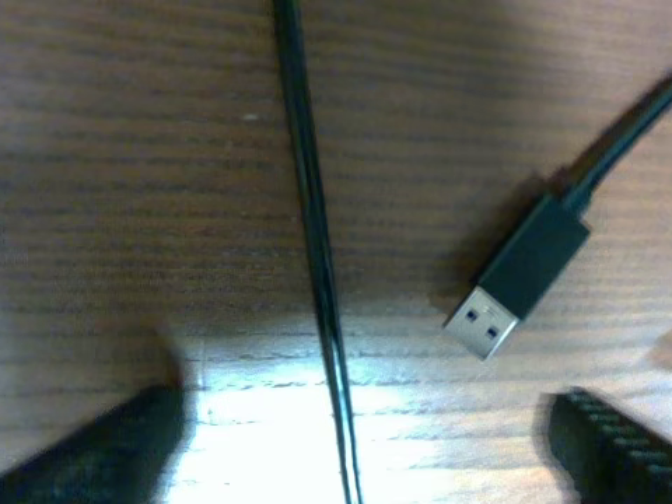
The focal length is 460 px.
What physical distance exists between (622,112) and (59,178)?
0.407 ft

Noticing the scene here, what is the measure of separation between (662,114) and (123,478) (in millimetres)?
141

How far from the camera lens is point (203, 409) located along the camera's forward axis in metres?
0.103

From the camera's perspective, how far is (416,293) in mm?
106

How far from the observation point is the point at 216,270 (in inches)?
3.79

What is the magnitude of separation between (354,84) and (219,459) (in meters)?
0.089

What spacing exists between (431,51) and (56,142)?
0.075 metres

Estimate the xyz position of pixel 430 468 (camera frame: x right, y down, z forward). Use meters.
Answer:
(0.025, 0.057, 0.119)

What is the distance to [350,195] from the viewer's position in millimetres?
98

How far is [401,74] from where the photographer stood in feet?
0.308

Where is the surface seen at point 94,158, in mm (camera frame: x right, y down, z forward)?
(-45, -17, 87)

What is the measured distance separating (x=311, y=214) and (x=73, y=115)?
47mm

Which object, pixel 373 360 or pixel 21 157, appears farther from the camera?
pixel 373 360

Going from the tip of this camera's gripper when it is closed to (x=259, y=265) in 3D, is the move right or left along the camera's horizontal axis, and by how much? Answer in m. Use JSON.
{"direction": "left", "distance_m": 0.022}

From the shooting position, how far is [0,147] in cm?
8.4

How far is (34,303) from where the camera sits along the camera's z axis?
9.1cm

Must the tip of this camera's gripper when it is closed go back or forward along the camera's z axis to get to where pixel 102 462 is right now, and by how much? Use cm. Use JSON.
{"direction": "back", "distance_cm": 2.4}

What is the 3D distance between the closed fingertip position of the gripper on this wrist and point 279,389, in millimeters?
21

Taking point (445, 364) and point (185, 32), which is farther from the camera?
point (445, 364)

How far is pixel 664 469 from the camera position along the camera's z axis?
2.39 inches

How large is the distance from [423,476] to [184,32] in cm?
11.7

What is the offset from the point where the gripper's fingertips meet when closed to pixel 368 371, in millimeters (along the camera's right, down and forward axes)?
(2, -5, 13)

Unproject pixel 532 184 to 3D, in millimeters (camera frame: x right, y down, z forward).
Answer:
(47, -16, 105)

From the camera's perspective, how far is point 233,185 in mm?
93
